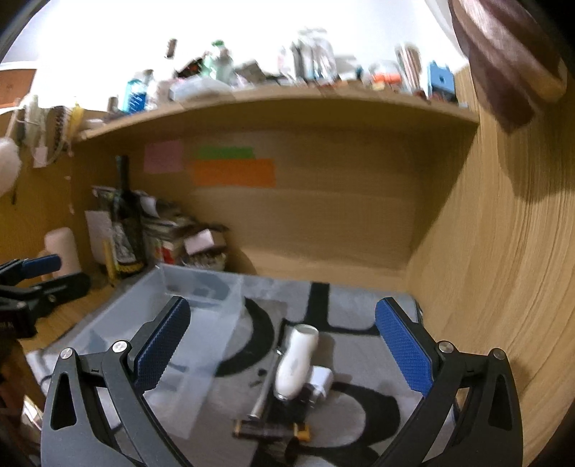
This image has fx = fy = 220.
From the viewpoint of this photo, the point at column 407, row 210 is 42 cm away.
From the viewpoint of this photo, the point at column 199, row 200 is 52 cm away.
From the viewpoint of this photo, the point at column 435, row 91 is 21 cm away.
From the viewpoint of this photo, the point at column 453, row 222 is 26 cm away.
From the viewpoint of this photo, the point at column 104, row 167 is 44 cm away.
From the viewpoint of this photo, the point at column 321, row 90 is 21 cm away.
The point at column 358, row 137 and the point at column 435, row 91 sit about 20 cm from each other.
